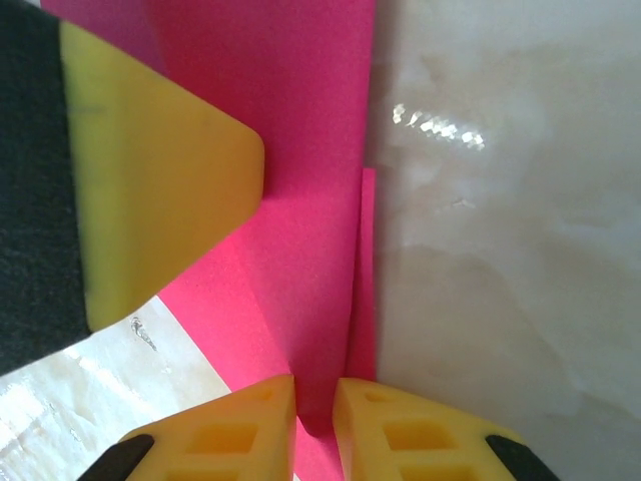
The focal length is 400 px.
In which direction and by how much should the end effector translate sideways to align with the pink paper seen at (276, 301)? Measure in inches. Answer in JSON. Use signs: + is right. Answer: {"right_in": -0.4}
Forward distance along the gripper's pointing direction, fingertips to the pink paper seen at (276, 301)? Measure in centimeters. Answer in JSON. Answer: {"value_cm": 0.9}
